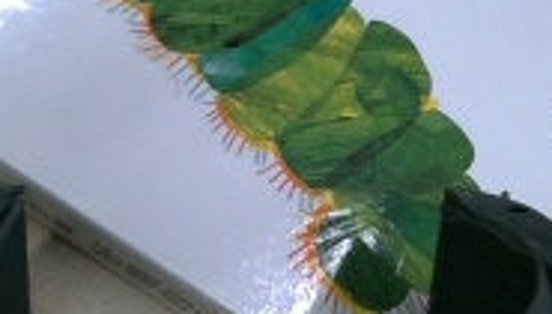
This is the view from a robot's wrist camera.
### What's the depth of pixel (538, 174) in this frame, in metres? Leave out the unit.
0.132

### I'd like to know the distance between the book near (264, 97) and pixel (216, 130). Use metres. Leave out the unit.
0.012

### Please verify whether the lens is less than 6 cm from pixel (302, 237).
Nope

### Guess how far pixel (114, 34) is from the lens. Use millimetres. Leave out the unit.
108

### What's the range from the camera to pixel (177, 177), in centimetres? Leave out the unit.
10.2

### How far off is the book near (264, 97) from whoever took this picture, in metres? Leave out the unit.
0.114

